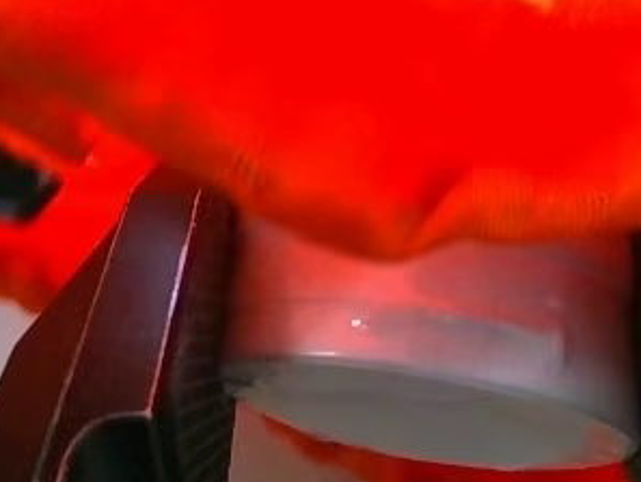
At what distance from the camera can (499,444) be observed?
81 millimetres

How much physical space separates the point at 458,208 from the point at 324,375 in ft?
0.056

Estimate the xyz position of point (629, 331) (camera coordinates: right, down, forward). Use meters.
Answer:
(0.027, 0.008, 0.075)

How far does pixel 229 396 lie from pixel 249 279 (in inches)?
0.52

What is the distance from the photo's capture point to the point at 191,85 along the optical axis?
0.196ft

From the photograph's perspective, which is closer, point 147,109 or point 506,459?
point 147,109

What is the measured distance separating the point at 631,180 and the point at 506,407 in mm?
21

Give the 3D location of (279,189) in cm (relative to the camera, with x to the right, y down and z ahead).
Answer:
(-0.3, -0.4, 6.5)

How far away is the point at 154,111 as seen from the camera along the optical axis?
60mm

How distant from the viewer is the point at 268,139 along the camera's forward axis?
0.063m

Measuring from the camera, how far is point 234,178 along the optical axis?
65 mm

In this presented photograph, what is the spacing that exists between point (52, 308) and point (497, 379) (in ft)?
0.112

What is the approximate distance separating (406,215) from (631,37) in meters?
0.023

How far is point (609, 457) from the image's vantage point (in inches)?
3.15

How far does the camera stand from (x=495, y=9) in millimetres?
61

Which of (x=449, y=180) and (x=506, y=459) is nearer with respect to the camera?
(x=449, y=180)

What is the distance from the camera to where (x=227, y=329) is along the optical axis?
0.073 meters

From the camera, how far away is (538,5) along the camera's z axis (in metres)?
0.061

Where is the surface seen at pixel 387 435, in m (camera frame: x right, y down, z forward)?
(0.006, 0.018, 0.084)
